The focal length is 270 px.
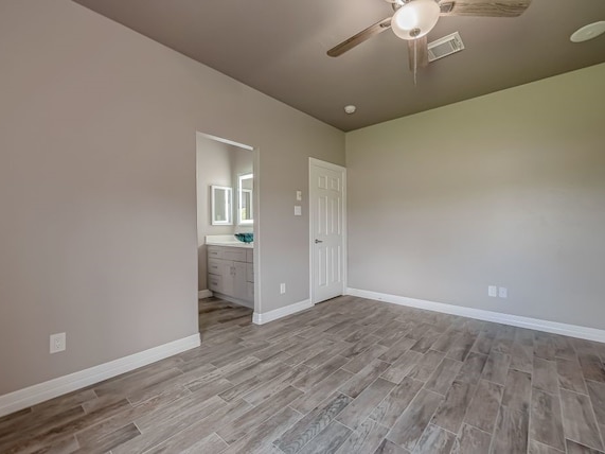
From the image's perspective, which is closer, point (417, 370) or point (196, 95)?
point (417, 370)

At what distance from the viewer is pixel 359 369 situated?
222 centimetres

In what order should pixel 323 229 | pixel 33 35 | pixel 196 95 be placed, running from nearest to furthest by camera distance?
1. pixel 33 35
2. pixel 196 95
3. pixel 323 229

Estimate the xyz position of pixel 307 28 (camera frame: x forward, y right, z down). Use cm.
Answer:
(219, 5, -161)

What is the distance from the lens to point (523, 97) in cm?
303

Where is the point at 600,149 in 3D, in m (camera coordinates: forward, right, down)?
(2.65, 3.03, -0.79)

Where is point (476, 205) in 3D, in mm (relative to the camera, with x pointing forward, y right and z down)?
(3366, 2216, -276)

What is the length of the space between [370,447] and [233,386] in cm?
105

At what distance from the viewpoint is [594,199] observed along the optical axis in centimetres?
267

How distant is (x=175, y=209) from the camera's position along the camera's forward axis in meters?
2.56

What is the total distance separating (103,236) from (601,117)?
15.6ft

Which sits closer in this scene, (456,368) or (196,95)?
(456,368)

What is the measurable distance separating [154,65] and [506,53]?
3.22 m

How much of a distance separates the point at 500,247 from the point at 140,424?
381 centimetres

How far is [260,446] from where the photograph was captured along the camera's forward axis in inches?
57.8

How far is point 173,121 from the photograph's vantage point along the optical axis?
8.28 feet

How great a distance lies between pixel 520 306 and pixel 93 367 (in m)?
4.22

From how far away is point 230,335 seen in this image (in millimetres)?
2945

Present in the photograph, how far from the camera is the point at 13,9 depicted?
70.7 inches

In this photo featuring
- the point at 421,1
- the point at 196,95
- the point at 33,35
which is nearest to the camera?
the point at 421,1

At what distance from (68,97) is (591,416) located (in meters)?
4.11

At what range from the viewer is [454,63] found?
2626mm

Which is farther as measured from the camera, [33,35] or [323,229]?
[323,229]
